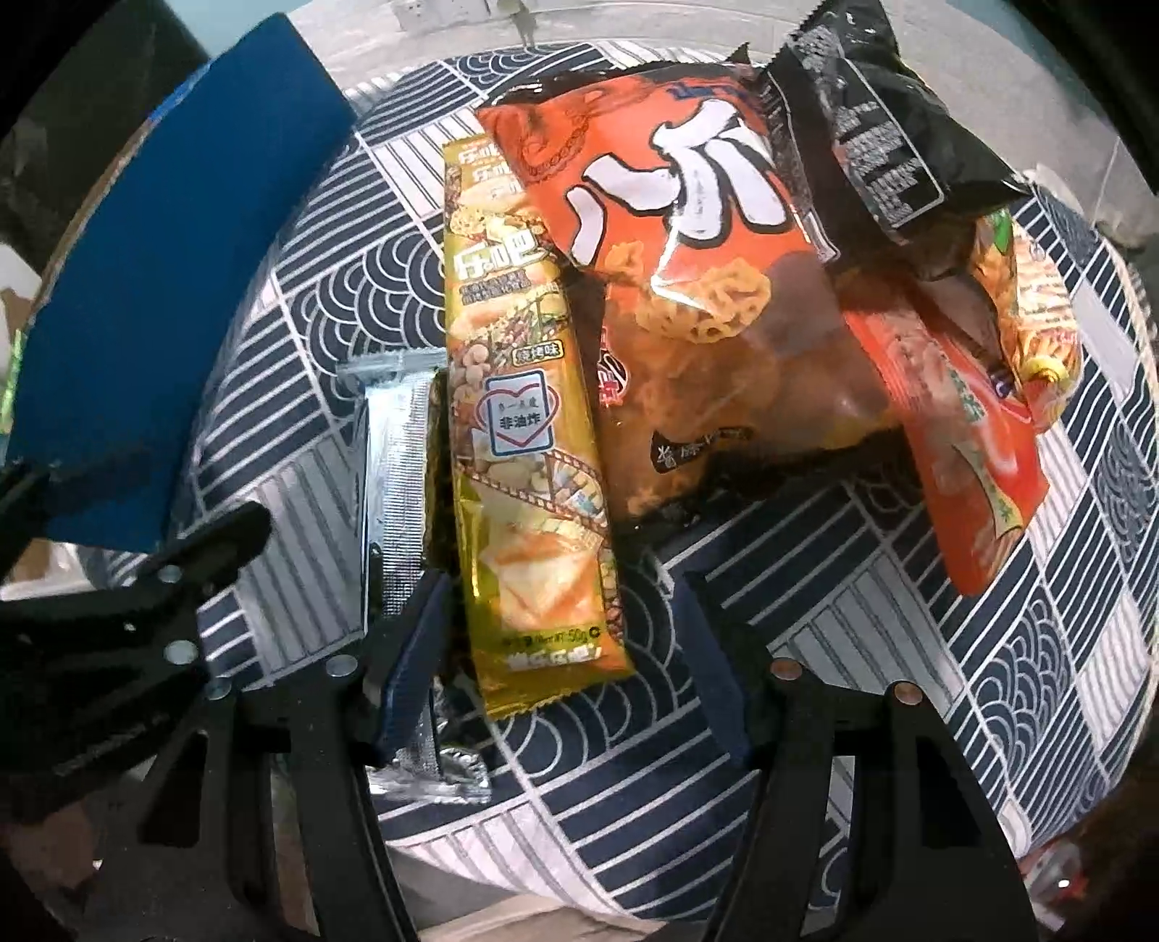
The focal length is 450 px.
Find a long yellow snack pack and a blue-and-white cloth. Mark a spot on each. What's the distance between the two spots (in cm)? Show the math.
Long yellow snack pack: pixel (545, 613), depth ≈ 11.1 cm
Blue-and-white cloth: pixel (617, 806), depth ≈ 10.7 cm
Offset across the image ≈ 6.9 cm
Depth offset = 11.1 - 10.7 = 0.4 cm
Total distance = √(offset across the image² + depth offset²) = √(6.9² + 0.4²) = 6.9 cm
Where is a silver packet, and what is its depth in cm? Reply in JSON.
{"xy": [392, 420], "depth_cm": 12.9}
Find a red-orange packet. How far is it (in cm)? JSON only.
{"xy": [923, 374], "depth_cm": 9.9}
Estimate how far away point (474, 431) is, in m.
0.123
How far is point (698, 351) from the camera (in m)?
0.093
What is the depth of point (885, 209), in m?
0.062
